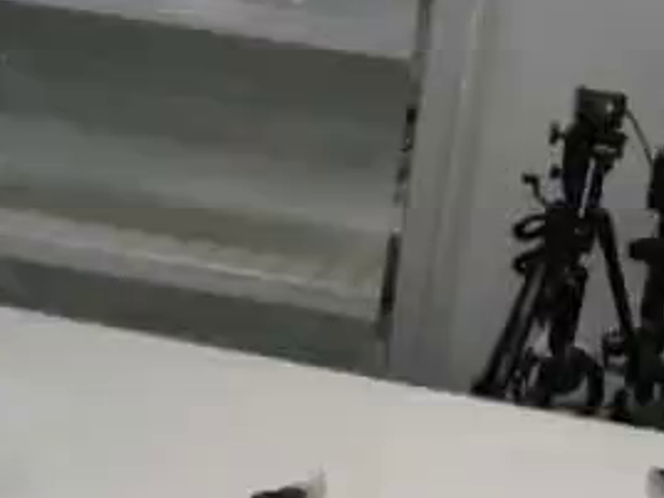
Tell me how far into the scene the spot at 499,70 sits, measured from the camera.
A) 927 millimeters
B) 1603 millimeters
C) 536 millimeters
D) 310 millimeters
B)
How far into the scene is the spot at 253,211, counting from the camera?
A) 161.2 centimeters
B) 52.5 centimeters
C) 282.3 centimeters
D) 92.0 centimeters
A)
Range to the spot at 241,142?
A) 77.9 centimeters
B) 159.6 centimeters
B)
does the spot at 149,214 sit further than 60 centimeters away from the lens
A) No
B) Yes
B)
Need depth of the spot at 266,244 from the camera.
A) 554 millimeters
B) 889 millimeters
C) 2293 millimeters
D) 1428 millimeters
D)
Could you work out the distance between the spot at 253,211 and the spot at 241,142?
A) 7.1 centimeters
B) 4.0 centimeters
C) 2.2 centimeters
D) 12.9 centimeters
D)
